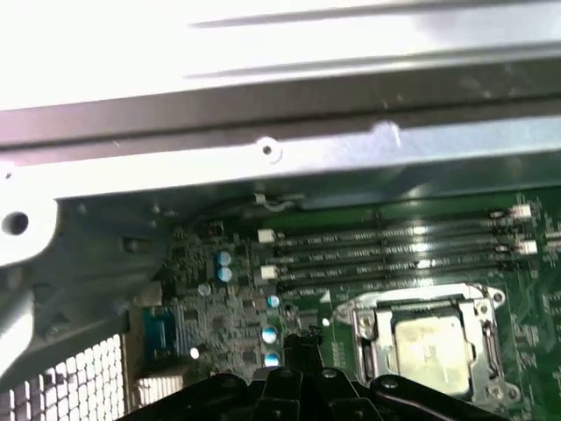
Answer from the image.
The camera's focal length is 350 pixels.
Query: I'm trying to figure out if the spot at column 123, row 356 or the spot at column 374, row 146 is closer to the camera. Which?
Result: the spot at column 374, row 146
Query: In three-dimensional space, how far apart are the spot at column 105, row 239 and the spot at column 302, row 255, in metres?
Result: 0.123 m
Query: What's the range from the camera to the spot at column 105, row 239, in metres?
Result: 0.113 m
